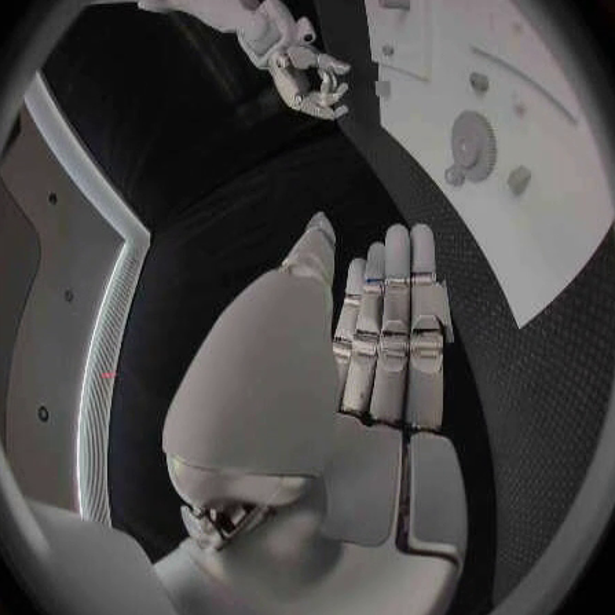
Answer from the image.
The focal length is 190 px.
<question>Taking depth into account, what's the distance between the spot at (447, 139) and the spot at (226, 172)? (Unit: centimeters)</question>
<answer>151.2</answer>
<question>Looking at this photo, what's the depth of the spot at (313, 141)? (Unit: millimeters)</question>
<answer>1286</answer>
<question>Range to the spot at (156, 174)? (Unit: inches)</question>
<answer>39.8</answer>
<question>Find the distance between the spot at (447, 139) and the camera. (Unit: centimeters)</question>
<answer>16.9</answer>
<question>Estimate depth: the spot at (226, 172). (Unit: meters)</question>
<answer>1.253</answer>
